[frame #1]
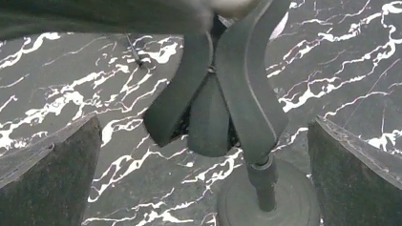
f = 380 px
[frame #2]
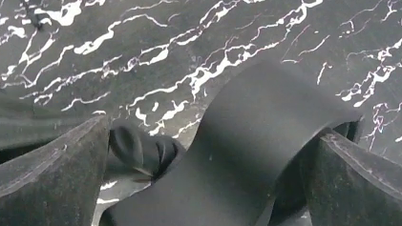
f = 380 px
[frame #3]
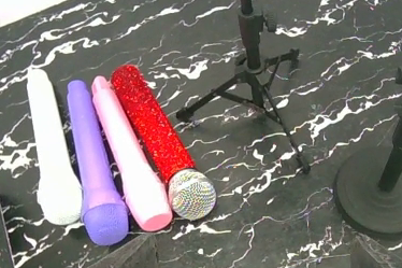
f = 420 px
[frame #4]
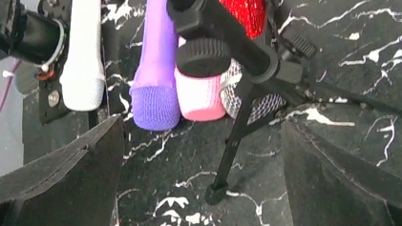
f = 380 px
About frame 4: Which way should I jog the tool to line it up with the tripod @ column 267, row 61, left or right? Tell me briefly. Relative to the gripper, the tripod @ column 267, row 61 is on the right.
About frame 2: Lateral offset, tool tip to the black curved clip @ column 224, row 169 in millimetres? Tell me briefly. Taken left-right from the claw, the black curved clip @ column 224, row 169 is located 9mm right.
